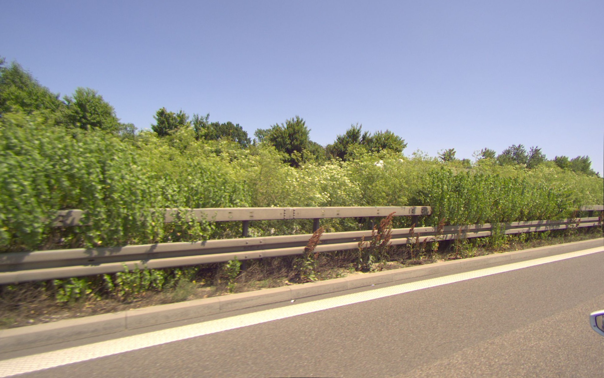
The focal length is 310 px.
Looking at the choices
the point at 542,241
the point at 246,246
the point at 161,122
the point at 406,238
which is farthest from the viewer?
the point at 161,122

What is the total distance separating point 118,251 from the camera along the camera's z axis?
3.66 meters

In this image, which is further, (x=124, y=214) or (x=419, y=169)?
(x=419, y=169)

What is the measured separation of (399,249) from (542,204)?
5.37 meters

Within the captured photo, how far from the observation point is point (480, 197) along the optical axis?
25.3 ft

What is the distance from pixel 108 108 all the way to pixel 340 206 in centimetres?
2624

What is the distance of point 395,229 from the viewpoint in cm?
616

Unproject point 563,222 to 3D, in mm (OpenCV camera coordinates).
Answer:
(8683, 1006, 10362)

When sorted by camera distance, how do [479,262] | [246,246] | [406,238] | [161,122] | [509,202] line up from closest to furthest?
[246,246]
[406,238]
[479,262]
[509,202]
[161,122]

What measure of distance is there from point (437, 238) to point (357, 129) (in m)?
36.3

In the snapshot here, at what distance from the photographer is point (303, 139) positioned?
1386 inches

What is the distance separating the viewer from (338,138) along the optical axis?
133ft

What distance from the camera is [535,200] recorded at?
8908mm

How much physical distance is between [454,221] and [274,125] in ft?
109

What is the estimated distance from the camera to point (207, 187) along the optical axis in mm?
4691

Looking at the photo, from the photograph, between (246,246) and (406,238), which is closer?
(246,246)

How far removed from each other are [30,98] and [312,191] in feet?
91.8

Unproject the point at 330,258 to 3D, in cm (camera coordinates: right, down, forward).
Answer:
(49, 119, 576)

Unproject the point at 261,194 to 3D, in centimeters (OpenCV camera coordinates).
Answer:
(-77, 6, 560)

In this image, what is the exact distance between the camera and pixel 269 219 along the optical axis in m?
5.01

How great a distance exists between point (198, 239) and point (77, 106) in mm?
26829

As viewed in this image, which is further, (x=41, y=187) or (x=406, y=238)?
(x=406, y=238)

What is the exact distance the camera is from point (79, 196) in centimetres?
372
